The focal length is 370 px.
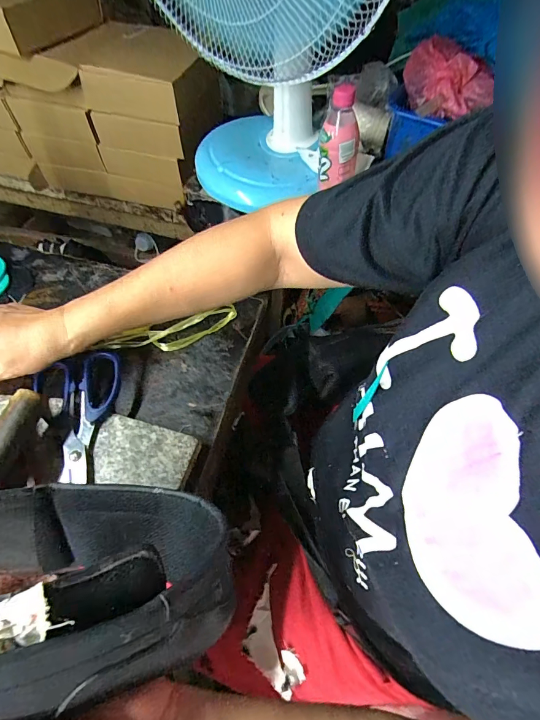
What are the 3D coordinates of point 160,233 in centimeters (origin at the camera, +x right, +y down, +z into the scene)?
(-31.3, -36.2, 104.4)

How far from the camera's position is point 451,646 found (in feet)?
0.61

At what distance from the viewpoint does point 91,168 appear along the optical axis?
0.92m

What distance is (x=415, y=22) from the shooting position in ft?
2.55

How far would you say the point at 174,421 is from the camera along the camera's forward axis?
371 mm

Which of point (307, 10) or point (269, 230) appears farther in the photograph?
point (307, 10)

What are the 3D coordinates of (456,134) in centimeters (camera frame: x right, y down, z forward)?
(11.6, -14.0, 22.6)

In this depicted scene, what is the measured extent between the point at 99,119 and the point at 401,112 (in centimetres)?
65.6

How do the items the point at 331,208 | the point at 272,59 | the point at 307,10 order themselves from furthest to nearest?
the point at 272,59 → the point at 307,10 → the point at 331,208

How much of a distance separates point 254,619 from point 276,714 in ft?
0.71

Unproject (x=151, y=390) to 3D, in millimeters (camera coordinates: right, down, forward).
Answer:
(-127, 33, 391)

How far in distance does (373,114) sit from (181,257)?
0.56m

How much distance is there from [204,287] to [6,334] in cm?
18.0

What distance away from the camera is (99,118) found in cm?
81.7

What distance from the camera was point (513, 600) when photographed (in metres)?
0.17

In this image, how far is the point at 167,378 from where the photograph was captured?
0.40m

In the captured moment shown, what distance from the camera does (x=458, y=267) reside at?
0.741ft

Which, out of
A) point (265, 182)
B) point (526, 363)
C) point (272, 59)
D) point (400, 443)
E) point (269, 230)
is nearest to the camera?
point (526, 363)

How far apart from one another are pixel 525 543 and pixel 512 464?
1.42 inches

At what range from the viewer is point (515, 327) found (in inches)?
7.40

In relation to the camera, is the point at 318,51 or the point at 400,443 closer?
the point at 400,443

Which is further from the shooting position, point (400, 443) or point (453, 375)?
point (400, 443)

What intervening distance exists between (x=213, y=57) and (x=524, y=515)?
26.71 inches
